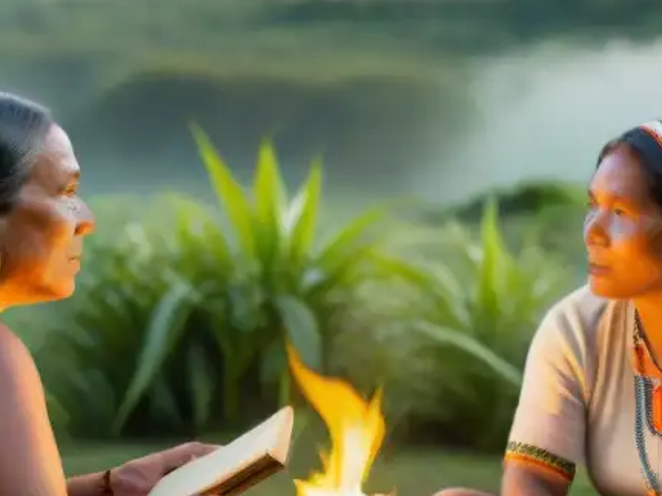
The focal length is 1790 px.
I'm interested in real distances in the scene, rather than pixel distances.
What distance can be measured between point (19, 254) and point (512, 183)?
6263 millimetres

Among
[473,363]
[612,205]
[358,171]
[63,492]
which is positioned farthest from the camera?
[358,171]

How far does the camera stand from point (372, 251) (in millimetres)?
7088

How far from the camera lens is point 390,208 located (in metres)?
9.26

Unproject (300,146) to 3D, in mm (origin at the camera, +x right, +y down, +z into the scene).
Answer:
(-165, -549, 9751)

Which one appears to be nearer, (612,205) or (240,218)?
(612,205)

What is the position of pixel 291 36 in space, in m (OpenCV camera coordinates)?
(-0.22, -1.18, 10.07)

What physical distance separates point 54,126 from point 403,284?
3.93 metres

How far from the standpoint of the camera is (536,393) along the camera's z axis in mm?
4033

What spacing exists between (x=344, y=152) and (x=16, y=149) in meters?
6.55

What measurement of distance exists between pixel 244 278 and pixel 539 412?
3076mm

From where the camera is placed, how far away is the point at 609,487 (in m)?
4.02

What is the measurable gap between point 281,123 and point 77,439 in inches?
128

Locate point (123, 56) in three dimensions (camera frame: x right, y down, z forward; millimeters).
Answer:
(-1134, -1053, 9955)

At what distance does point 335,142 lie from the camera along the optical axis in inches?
385

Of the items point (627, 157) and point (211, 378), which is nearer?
point (627, 157)

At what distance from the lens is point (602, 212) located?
386 centimetres

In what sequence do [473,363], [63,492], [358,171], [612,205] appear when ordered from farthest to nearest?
[358,171] → [473,363] → [612,205] → [63,492]

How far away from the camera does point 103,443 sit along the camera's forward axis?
691cm

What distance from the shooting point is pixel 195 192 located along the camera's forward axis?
374 inches

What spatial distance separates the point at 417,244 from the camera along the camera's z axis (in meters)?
8.02

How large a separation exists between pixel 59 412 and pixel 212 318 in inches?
27.0

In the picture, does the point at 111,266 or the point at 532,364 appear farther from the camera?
the point at 111,266
